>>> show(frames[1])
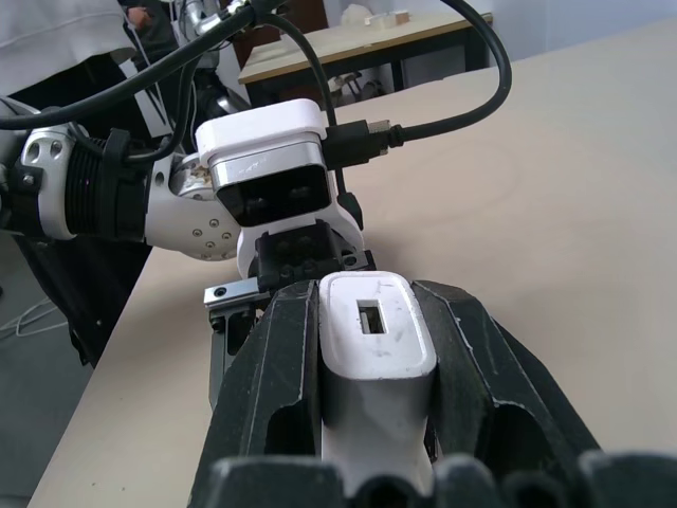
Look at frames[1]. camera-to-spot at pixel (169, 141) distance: 8.3 inches
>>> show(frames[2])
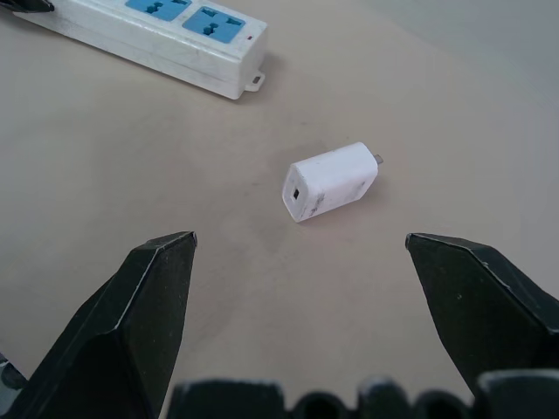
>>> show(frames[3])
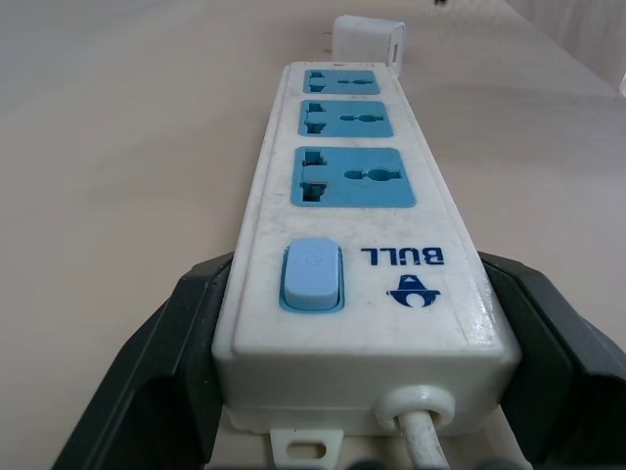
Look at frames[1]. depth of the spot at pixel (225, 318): 7.2 inches
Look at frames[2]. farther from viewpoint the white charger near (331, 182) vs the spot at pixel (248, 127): the spot at pixel (248, 127)
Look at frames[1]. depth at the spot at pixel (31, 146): 8.4 inches
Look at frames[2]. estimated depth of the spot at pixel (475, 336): 2.8 inches
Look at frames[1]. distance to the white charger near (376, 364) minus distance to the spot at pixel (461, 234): -8.4 inches
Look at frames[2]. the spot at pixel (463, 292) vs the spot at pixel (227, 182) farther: the spot at pixel (227, 182)
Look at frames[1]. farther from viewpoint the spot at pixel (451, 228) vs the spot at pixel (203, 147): the spot at pixel (451, 228)
